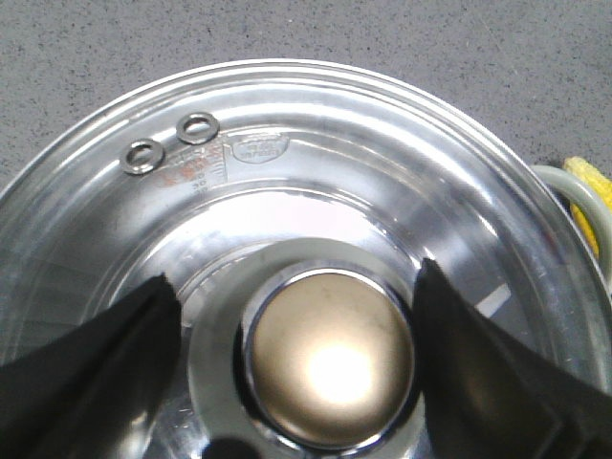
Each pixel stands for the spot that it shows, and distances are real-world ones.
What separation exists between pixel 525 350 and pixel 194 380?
0.073 m

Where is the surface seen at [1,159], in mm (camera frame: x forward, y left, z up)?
(315, 204, 33)

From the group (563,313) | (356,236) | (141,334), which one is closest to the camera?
(141,334)

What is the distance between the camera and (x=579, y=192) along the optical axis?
0.217m

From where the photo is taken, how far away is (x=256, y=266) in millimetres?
123

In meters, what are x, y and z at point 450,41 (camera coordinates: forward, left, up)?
(0.398, -0.122, 0.141)

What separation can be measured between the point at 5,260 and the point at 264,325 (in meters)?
0.116

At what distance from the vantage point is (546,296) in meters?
0.188

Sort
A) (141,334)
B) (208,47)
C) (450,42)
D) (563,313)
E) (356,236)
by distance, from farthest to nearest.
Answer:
1. (450,42)
2. (208,47)
3. (356,236)
4. (563,313)
5. (141,334)

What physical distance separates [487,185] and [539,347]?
0.224 feet

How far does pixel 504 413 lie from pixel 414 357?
0.097ft

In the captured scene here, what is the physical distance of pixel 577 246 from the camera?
0.184m

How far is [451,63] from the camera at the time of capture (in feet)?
1.281

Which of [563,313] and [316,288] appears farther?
[563,313]

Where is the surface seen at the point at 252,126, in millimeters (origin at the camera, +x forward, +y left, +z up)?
(201, 23, 35)

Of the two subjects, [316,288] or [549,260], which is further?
[549,260]

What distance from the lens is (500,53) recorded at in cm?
40.0

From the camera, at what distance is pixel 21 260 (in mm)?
171

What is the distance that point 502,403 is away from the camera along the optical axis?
0.077m

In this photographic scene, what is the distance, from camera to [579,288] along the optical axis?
182mm

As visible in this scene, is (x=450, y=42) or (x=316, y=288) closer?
(x=316, y=288)

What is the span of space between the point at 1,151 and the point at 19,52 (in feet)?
0.265

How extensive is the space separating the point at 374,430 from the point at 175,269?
0.127 meters
